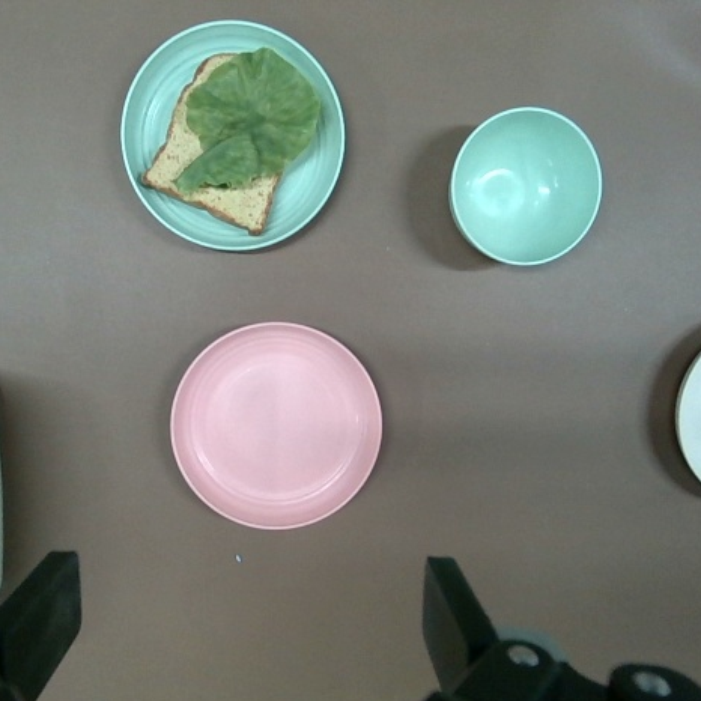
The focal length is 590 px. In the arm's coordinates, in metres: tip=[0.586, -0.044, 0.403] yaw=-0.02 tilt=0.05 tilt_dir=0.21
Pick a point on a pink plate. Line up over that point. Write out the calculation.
Pink plate: pixel (277, 420)
Where the gripper would land: (261, 400)
Offset right in the image: about 0.015 m
Offset up in the image: about -0.020 m
Image right, in the arm's axes = (cos(yaw), sin(yaw)) = (cos(-0.02), sin(-0.02)) = (1.000, -0.020)
Image up, in the arm's axes = (-sin(yaw), cos(yaw)) = (0.020, 1.000)
Move = offset right * image right + offset up * image up = 0.015 * (1.000, -0.020) + (-0.020) * (0.020, 1.000) = (0.015, -0.020) m
Goal = tip + move = (0.586, -0.044) + (0.015, -0.020) = (0.601, -0.064) m
Length of the move = sqrt(0.015^2 + (-0.020)^2) = 0.025 m
Lined up before moving (within 0.02 m)? 0.025 >= 0.02, so no
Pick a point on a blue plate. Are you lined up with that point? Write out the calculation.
Blue plate: pixel (307, 184)
Where the gripper would land: (261, 400)
Offset right in the image: about 0.049 m
Offset up in the image: about 0.203 m
Image right, in the arm's axes = (cos(yaw), sin(yaw)) = (cos(-0.02), sin(-0.02)) = (1.000, -0.020)
Image up, in the arm's axes = (-sin(yaw), cos(yaw)) = (0.020, 1.000)
Move = offset right * image right + offset up * image up = 0.049 * (1.000, -0.020) + 0.203 * (0.020, 1.000) = (0.053, 0.202) m
Goal = tip + move = (0.586, -0.044) + (0.053, 0.202) = (0.639, 0.158) m
Length of the move = sqrt(0.053^2 + 0.202^2) = 0.209 m
Lined up (within 0.02 m)? 0.209 >= 0.02, so no
